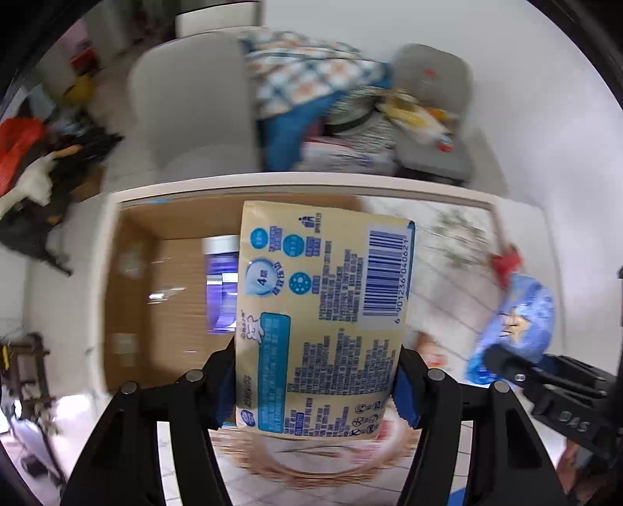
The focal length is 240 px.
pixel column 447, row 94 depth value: 0.728 metres
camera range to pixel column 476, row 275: 0.379 metres
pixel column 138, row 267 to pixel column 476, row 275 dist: 0.575 metres
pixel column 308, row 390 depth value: 0.085 metres
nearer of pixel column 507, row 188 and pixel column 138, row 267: pixel column 138, row 267
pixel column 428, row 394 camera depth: 0.068 metres
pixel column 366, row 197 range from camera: 0.392 metres
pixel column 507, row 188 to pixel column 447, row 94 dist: 0.490 metres
